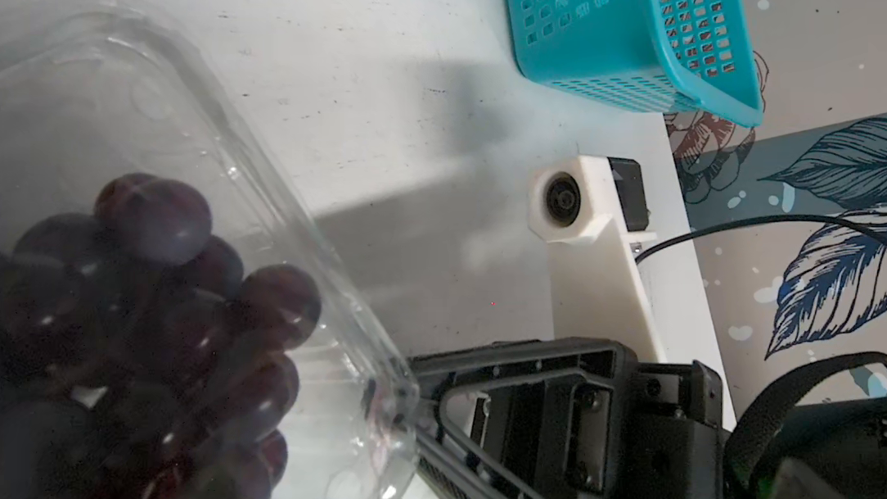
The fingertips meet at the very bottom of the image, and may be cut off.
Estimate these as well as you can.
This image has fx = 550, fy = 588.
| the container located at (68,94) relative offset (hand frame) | Left 12 centimetres, then up 4 centimetres, then forward 9 centimetres. |
